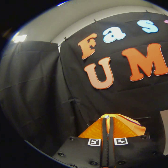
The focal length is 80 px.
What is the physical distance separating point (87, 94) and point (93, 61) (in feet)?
1.512

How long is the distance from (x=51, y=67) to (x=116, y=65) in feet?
2.766

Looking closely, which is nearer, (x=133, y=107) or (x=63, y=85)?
(x=133, y=107)

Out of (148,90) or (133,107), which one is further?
(133,107)

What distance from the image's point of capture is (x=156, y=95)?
0.441 metres

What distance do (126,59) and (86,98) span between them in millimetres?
709

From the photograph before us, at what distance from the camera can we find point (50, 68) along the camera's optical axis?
3.215 feet

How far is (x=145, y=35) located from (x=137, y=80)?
1.810 feet

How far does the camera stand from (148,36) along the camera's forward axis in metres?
0.393

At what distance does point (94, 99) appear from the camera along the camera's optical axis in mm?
907

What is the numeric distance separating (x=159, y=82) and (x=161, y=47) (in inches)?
15.51

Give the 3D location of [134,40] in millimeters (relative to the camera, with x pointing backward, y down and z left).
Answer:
(-499, -505, -438)

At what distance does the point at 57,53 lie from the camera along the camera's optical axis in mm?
1136

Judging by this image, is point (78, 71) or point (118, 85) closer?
point (118, 85)

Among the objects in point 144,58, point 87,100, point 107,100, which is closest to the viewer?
point 144,58

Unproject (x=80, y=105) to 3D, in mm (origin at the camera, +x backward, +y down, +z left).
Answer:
(-985, 327, 60)

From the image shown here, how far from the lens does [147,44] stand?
428 mm

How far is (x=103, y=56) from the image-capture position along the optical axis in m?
0.740

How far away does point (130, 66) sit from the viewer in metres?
0.575

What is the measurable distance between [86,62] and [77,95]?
0.490 metres

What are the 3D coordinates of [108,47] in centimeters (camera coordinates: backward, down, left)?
(-69.0, -44.5, -22.9)

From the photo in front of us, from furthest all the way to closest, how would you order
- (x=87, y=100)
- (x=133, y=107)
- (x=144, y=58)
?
(x=87, y=100) > (x=133, y=107) > (x=144, y=58)

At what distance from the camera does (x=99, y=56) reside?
76.9cm
